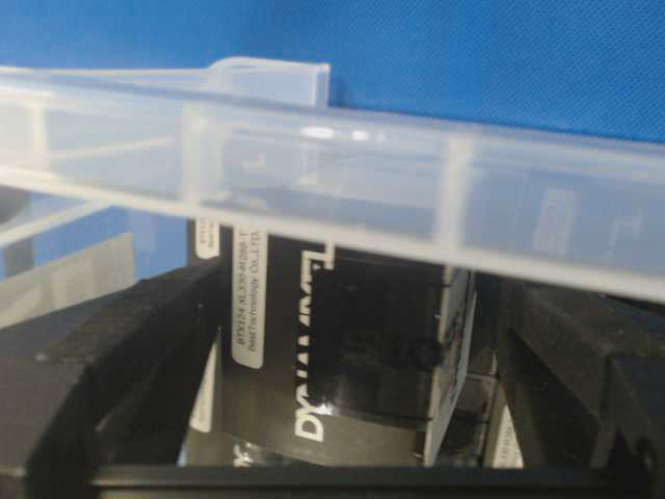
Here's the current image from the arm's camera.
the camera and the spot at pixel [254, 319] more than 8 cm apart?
yes
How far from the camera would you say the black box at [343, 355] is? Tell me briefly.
Maybe 13.8 cm.
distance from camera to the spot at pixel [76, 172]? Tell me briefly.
Roughly 8.5 cm from the viewpoint.
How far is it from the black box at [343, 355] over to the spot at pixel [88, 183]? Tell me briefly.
The distance is about 6.9 cm.
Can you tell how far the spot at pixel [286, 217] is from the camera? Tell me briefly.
7.7 cm, roughly.
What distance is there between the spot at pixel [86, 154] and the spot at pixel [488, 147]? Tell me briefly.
That's roughly 4.9 cm.
